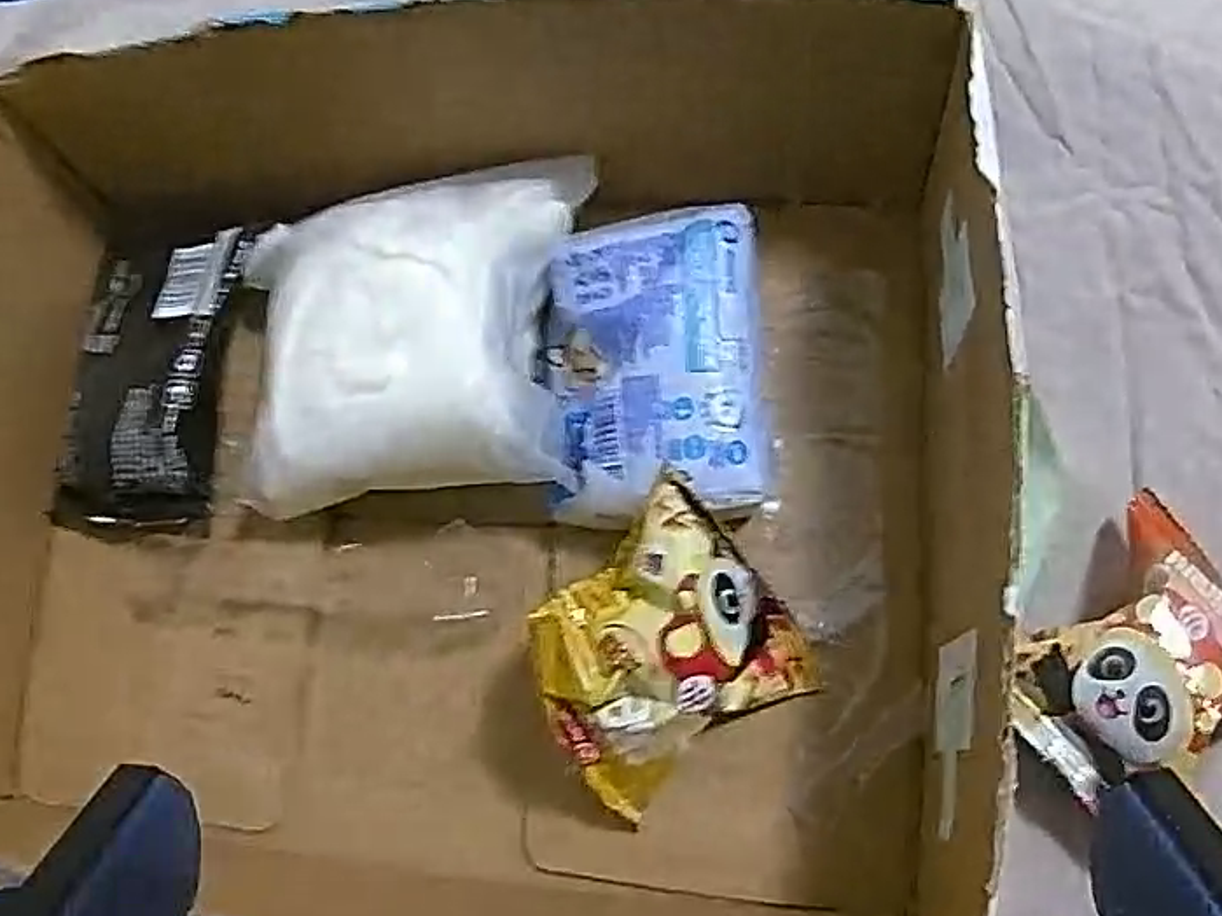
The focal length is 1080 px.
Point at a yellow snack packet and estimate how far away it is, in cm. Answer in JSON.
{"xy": [668, 654], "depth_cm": 28.8}
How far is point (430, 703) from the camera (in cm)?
33.6
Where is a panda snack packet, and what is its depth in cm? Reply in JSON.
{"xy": [1166, 654], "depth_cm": 27.3}
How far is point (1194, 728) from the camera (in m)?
0.265
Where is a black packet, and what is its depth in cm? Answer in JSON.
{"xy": [149, 376], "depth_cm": 35.5}
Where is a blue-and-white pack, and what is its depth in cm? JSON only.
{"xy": [668, 346], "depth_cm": 32.1}
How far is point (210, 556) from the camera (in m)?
0.360
